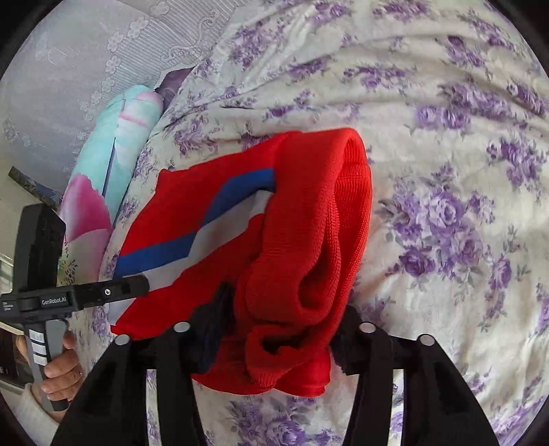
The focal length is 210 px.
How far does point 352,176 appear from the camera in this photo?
0.09m

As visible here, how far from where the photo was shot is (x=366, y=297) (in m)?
0.10

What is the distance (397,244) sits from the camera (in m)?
0.10

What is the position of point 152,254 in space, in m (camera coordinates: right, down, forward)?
(-0.101, 0.017, 0.152)

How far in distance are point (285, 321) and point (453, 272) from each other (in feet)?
0.30

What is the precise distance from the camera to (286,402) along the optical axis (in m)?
0.09

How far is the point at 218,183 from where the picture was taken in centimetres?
12.7

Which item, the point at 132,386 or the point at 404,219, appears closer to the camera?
the point at 132,386

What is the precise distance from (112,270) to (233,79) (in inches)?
12.58

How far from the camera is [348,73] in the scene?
131mm

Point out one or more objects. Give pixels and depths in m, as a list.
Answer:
- pants [302,240]: 0.071 m

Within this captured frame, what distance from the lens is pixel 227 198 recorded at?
10.7cm

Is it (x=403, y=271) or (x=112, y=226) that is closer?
(x=403, y=271)

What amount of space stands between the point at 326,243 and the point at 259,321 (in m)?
0.04

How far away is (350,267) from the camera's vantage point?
8.2 cm

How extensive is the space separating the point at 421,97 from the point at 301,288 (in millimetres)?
152

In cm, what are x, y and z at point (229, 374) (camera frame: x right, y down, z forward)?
(-2.3, 7.1, 8.8)

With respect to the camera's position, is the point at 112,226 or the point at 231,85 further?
the point at 112,226
